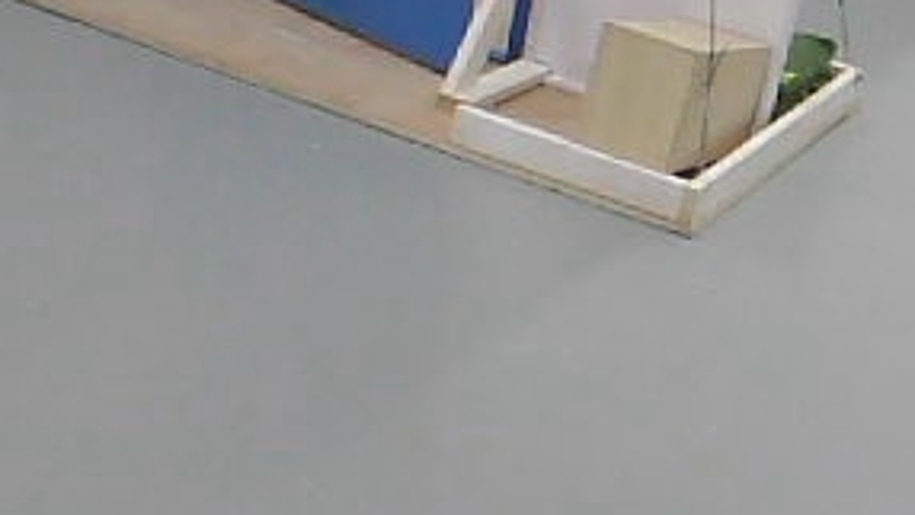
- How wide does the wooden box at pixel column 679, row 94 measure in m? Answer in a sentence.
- I'd estimate 0.29m.
